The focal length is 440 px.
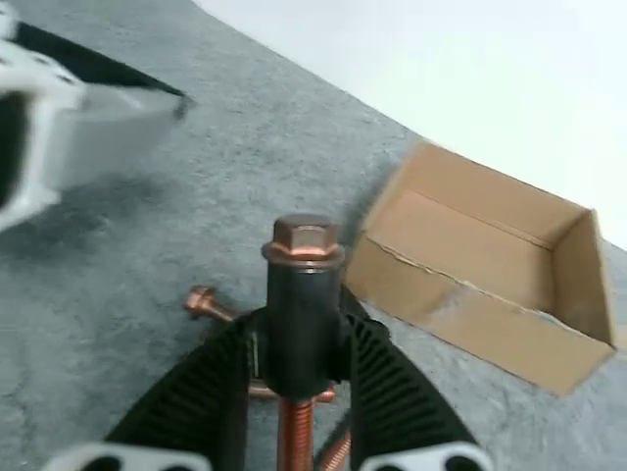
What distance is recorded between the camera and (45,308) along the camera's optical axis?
22.5cm

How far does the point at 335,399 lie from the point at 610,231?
339 mm

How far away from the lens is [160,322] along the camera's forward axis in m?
0.234

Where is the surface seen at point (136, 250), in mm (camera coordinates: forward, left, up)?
(267, 114, -9)

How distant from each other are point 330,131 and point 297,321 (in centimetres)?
36.3

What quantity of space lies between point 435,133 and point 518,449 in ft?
1.118

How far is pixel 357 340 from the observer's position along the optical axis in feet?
0.364

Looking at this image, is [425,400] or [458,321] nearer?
[425,400]

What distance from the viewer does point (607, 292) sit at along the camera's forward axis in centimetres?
26.7

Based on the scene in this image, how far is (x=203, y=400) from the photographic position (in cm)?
8.6

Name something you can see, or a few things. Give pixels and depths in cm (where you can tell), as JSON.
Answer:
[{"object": "black sleeve", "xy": [304, 325], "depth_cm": 10.7}, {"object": "cardboard box", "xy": [489, 284]}]

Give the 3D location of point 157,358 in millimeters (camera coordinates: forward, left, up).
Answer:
(219, 83, -60)

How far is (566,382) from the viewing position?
252mm

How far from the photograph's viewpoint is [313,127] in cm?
44.7

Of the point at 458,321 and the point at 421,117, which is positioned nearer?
the point at 458,321

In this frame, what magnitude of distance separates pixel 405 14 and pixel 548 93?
164 mm

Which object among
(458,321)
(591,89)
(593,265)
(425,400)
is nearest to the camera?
(425,400)

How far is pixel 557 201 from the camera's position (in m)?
0.350
